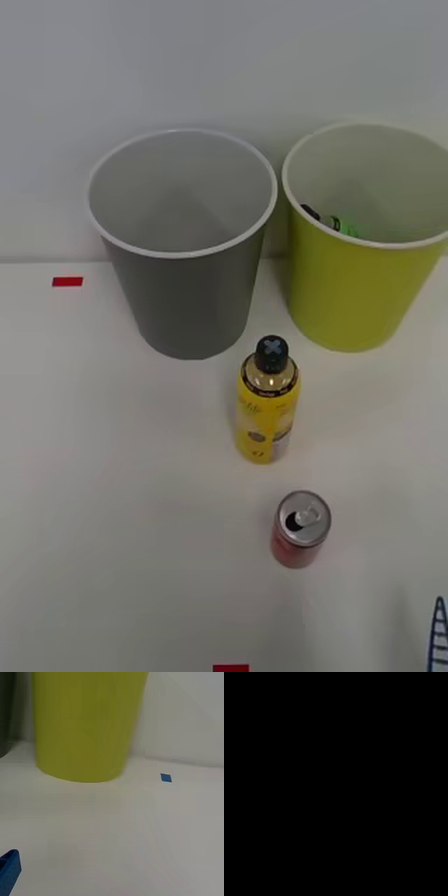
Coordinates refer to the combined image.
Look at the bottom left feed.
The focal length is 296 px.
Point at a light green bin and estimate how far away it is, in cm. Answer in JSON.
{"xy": [89, 701], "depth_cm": 41.7}
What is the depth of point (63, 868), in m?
0.282
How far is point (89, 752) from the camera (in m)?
0.452
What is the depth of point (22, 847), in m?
0.301
